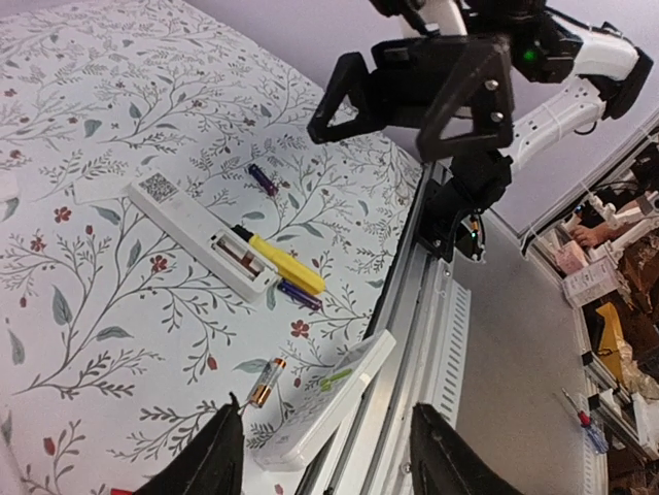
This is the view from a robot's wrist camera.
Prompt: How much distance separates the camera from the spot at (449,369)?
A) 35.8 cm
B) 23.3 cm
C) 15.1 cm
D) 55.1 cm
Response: A

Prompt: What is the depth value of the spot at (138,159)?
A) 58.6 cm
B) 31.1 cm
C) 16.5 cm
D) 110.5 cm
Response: B

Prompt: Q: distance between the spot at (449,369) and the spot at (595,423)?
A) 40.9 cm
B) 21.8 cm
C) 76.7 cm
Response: A

